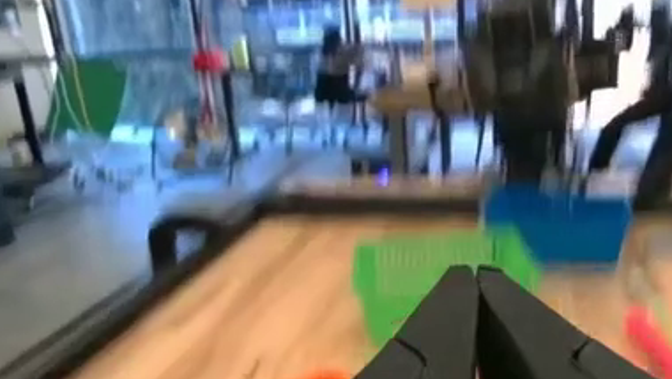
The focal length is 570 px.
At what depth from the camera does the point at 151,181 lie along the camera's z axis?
4.54m

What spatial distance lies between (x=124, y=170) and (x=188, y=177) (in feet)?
1.70

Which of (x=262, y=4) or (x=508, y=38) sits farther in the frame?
(x=262, y=4)

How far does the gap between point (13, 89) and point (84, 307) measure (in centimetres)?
264.2

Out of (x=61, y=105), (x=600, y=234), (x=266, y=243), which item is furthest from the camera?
(x=61, y=105)

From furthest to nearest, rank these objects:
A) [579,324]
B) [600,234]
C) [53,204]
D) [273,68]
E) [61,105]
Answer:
[61,105] → [273,68] → [53,204] → [600,234] → [579,324]

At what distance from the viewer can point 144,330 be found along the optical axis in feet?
1.81

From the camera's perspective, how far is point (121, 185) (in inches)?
180.10

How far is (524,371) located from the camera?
6.9cm

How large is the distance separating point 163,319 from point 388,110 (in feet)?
5.23

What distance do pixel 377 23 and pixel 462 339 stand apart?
451.4 cm

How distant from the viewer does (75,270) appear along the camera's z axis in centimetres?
307.5

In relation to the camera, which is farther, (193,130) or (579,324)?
(193,130)

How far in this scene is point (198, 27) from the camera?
473.9 cm

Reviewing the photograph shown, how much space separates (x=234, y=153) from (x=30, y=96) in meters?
1.56

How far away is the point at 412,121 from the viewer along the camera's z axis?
2100 millimetres

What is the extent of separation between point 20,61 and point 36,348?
243.3 centimetres

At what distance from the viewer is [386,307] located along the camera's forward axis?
45.5 cm

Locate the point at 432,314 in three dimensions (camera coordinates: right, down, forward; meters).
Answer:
(0.014, 0.018, 0.082)

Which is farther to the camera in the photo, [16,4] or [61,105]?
[61,105]

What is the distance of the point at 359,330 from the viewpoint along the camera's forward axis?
50.2 cm

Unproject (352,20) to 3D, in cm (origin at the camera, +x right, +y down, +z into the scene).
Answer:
(14.2, -129.0, 442.2)

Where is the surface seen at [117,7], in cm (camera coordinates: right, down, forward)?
(-171.1, -144.6, 488.2)
